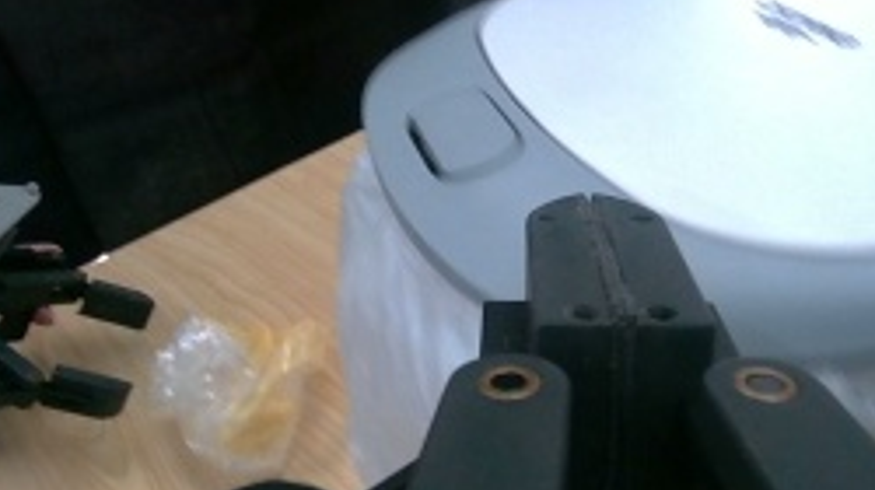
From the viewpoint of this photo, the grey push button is eighteen centimetres away.
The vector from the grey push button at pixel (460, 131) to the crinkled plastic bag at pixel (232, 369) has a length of thirty-two centimetres.
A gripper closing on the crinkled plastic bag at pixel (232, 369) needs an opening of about nine centimetres.
